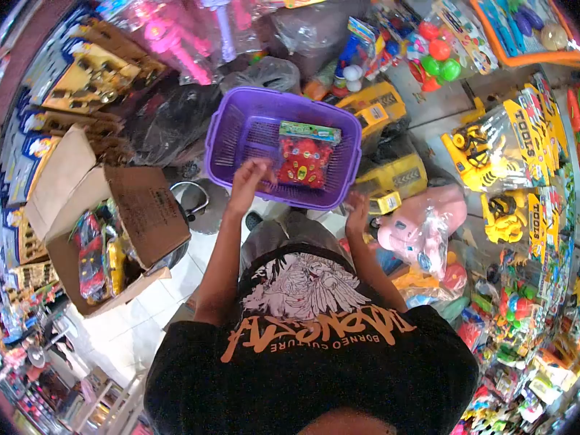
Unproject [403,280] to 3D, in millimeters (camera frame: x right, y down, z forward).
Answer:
(584, 324, 1015)

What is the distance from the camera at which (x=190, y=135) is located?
0.933 m

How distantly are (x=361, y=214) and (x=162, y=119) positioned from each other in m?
0.866

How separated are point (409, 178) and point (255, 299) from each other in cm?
96.0

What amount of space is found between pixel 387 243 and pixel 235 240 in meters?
0.822

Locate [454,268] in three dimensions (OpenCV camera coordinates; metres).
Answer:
(0.773, 0.239, 0.823)

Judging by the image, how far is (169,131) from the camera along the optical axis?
841 millimetres

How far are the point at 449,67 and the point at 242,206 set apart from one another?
61.4 cm

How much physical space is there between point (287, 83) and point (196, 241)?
3.937ft

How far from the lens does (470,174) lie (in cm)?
44.2

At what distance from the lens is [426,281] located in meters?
0.962

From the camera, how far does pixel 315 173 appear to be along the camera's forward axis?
2.283ft

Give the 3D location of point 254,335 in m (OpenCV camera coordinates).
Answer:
(-0.042, 0.141, 0.238)

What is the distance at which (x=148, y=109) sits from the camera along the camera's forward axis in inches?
29.03

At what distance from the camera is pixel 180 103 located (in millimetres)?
782

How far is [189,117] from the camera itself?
0.855 m

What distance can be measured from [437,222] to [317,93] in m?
0.816

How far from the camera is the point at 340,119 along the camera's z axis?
59.1 cm
